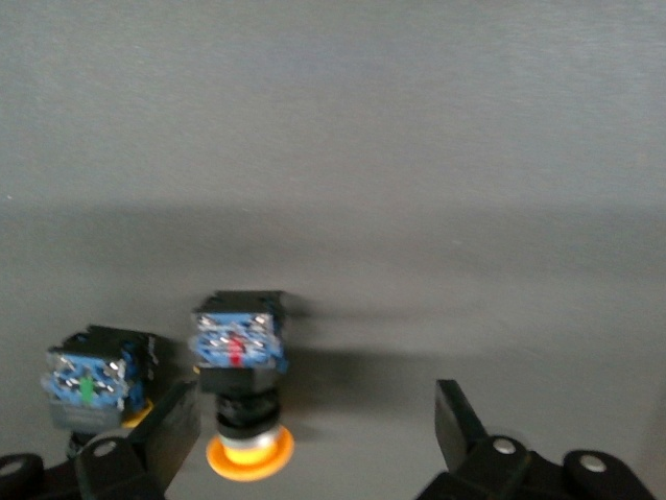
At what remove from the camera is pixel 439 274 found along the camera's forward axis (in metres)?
0.184

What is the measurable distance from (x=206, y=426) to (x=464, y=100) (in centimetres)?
20.3

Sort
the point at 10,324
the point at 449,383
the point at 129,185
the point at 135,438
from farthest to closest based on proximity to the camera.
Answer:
the point at 10,324 → the point at 129,185 → the point at 449,383 → the point at 135,438

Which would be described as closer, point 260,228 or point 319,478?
point 260,228

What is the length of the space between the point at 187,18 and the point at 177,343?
0.483 feet

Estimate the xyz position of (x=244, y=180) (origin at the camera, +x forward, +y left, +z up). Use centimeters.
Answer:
(17.8, 3.9, 3.1)

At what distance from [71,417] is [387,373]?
148 millimetres

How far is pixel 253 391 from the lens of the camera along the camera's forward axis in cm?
17.9

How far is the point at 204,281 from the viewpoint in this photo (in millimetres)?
192

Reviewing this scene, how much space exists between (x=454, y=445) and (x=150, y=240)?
15.3 cm

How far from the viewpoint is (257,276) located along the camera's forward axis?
190mm

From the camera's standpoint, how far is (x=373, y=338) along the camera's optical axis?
7.65 inches

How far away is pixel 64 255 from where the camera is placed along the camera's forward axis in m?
0.192

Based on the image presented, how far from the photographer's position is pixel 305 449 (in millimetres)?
213

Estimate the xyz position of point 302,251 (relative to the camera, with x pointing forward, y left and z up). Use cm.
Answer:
(18.5, 1.4, 0.0)

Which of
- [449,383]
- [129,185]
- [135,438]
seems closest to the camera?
[135,438]

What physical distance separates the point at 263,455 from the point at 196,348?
6.0 cm

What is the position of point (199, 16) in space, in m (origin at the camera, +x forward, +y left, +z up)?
(0.162, 0.053, 0.094)

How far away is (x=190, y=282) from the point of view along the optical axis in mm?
193

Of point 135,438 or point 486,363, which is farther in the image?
point 486,363

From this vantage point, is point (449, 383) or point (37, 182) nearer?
point (449, 383)

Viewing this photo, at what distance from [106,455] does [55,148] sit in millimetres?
139

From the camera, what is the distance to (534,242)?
178mm
